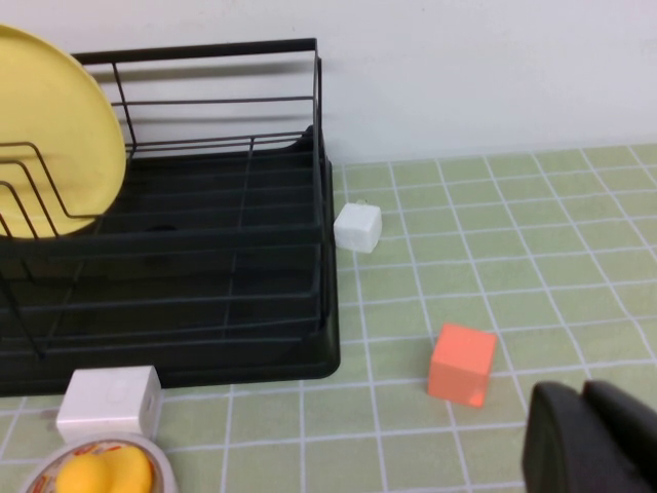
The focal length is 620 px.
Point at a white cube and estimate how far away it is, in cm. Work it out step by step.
Position in the image: (356, 226)
Edges: (353, 249), (362, 205)
Size in the image = √((362 − 353)² + (249 − 205)²) = 45 px
Physical size ≈ 3.9 cm
Distance = focal length × physical size / size in the image = 620 × 3.9 / 45 = 53.7 cm
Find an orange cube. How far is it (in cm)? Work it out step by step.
Position in the image: (462, 359)
Edges: (453, 401), (469, 328)
Size in the image = √((469 − 453)² + (401 − 328)²) = 75 px
Physical size ≈ 4.9 cm
Distance = focal length × physical size / size in the image = 620 × 4.9 / 75 = 40.5 cm
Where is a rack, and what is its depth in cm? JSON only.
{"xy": [201, 279], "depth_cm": 48.3}
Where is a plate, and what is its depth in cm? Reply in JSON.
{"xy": [55, 108], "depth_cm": 50.6}
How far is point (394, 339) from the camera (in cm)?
45.6
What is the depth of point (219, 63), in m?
0.601
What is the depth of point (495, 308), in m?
0.478
